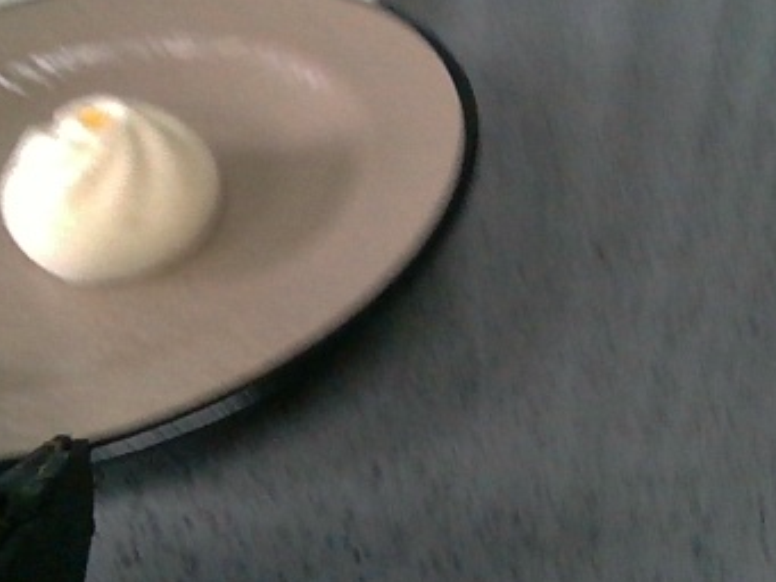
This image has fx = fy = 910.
**Which side of the fingers is the bun near column 110, row 187 on, and how far over? Round it.**
0.07 m left.

**Along the approach direction, how far must the gripper still advance to reach the bun near column 110, row 187? Round it.**
0.13 m.

